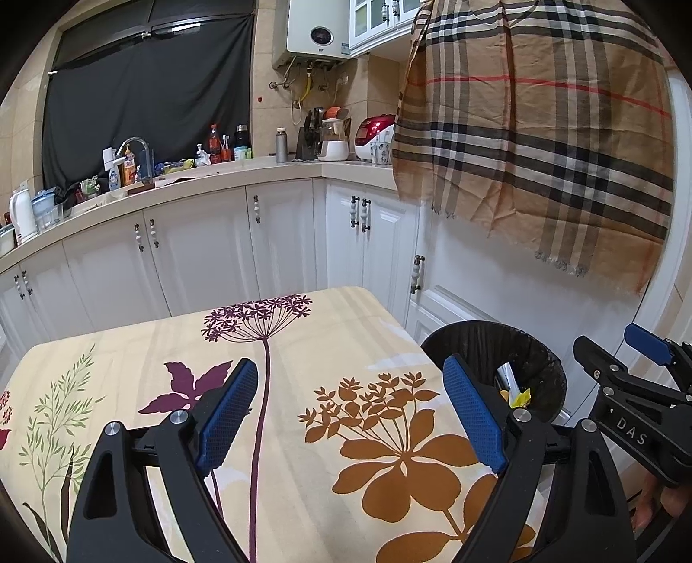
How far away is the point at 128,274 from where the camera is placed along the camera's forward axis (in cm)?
82.1

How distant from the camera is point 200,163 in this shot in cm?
125.3

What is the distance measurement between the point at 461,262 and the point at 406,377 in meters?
0.434

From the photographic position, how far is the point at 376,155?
3.075 ft

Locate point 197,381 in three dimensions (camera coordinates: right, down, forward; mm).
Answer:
(-180, 107, 261)

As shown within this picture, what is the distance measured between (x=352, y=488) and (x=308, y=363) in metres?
0.156

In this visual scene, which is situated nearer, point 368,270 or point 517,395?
point 517,395

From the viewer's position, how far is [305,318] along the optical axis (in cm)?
37.5

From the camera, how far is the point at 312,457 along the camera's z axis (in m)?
0.196

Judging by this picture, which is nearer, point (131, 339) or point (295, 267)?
point (131, 339)

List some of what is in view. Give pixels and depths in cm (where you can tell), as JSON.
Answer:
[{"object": "bin", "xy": [532, 347], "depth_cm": 42.9}, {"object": "cluttered counter", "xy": [175, 178]}, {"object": "floral tablecloth", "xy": [303, 347], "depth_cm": 32.4}]

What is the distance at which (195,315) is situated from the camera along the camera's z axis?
37.4 centimetres

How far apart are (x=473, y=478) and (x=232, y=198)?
1.113 meters

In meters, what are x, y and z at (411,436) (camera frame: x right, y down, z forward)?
(0.056, 0.134, 0.214)

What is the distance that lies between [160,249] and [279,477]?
3.427 feet

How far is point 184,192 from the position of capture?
821mm

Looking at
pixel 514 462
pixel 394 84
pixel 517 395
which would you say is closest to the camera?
pixel 514 462

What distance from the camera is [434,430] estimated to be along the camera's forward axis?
21.7 cm
